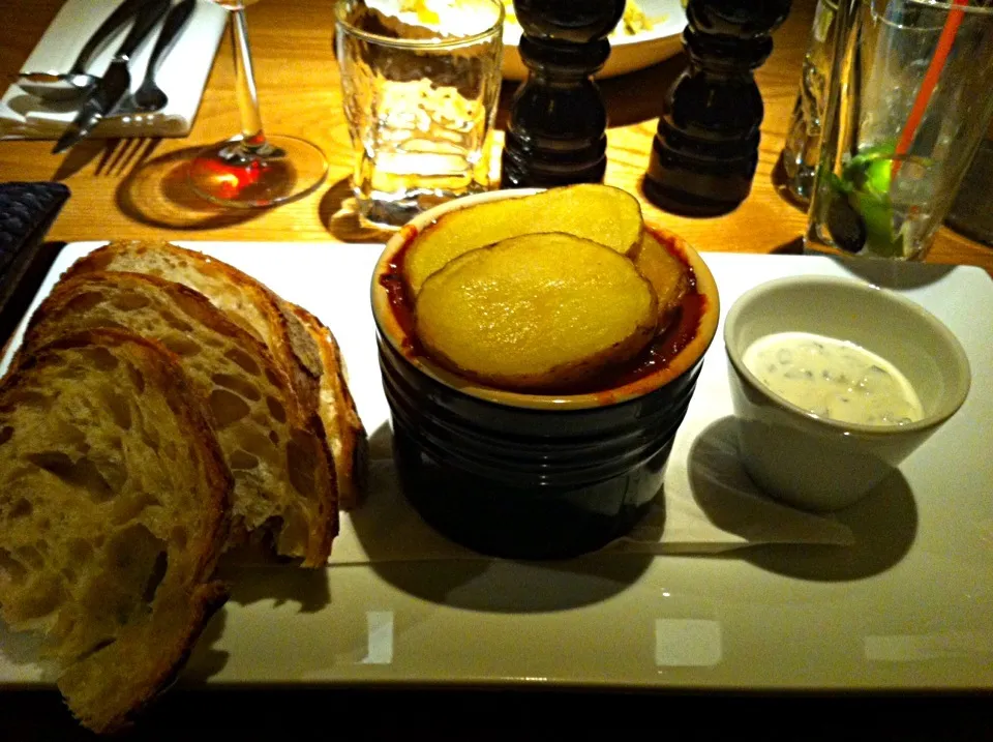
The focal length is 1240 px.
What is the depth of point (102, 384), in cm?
31.9
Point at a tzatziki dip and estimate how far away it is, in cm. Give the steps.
Pixel: (833, 378)
Edges: (746, 351), (922, 409)
Size in pixels = sqrt((922 - 746)**2 + (409 - 351)**2) = 185 px
True size ~ 5.4 cm
Depth = focal length * true size / size in pixels = 1240 * 5.4 / 185 = 36.2 cm
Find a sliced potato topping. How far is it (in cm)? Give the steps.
Pixel: (528, 218)
Edges: (408, 251), (639, 204)
Size in pixels = sqrt((639 - 408)**2 + (251 - 204)**2) = 236 px
True size ~ 6.3 cm
Depth = focal length * true size / size in pixels = 1240 * 6.3 / 236 = 33.1 cm
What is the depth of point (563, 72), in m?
0.458
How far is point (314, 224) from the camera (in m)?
0.477
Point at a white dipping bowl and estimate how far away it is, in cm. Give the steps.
Pixel: (817, 440)
Edges: (759, 485), (906, 299)
Size in pixels = sqrt((906 - 759)**2 + (485 - 299)**2) = 237 px
True size ~ 6.7 cm
Depth = focal length * true size / size in pixels = 1240 * 6.7 / 237 = 35.1 cm
